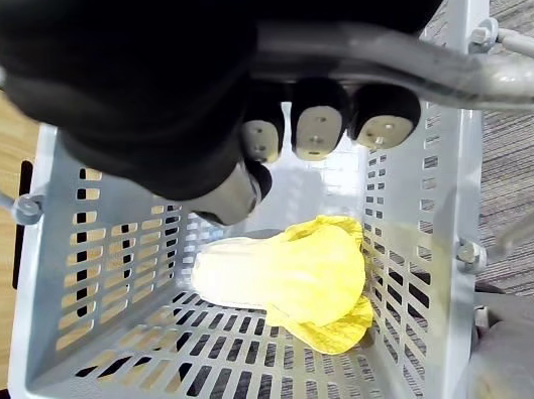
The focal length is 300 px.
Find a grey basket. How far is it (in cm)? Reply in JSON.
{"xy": [112, 322], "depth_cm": 26.7}
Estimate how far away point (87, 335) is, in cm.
24.3
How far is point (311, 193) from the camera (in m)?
0.351
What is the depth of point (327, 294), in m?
0.280
